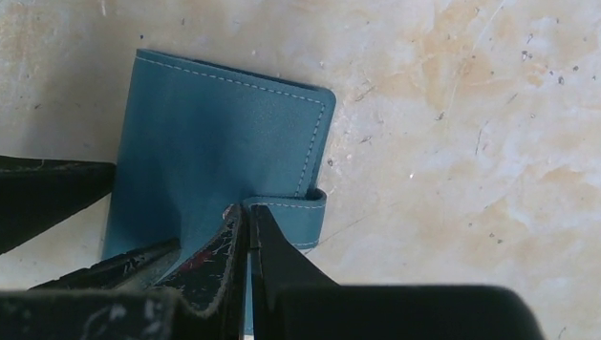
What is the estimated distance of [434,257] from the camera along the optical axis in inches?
7.80

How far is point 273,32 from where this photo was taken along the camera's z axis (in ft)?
0.515

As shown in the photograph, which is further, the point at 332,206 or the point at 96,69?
the point at 332,206

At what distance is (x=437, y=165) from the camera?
0.185 meters

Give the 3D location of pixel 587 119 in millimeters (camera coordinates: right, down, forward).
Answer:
(126, -22, 192)

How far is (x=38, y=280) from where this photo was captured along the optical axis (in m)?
0.168

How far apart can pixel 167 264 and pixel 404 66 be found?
0.393 ft

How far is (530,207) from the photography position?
20.0 centimetres

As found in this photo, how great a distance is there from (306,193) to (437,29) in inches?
3.31

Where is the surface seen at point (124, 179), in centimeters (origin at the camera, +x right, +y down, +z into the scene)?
(-6.7, 0.3, 15.1)

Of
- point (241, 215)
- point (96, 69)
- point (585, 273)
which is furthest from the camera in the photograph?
point (585, 273)

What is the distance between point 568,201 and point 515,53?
77 mm

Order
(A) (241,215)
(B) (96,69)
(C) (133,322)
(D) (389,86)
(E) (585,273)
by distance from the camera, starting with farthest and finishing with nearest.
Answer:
(E) (585,273)
(D) (389,86)
(B) (96,69)
(A) (241,215)
(C) (133,322)

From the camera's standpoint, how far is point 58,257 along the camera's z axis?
6.56 inches

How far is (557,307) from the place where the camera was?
219 millimetres

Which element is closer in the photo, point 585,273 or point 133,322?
point 133,322

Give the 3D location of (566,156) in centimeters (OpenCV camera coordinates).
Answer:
(11.9, -0.6, 19.5)

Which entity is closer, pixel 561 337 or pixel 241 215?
pixel 241 215

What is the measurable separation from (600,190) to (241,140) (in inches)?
6.71

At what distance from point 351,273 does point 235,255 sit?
4.23 inches

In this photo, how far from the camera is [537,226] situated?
0.203 metres

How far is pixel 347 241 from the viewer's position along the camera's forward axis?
0.188 meters

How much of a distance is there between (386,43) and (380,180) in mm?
57
